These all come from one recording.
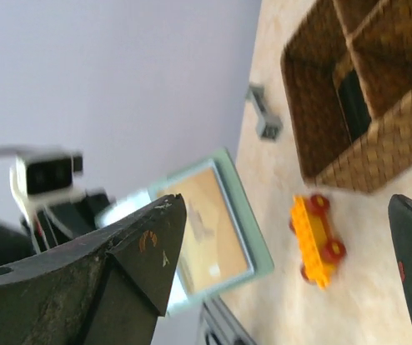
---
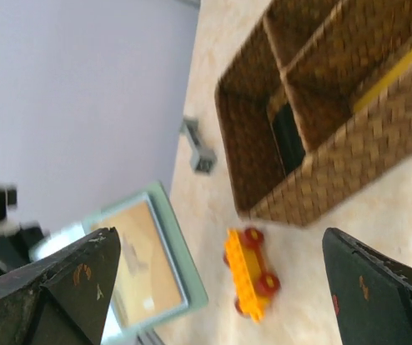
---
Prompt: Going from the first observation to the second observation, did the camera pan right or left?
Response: right

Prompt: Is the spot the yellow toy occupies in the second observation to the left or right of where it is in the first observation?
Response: left

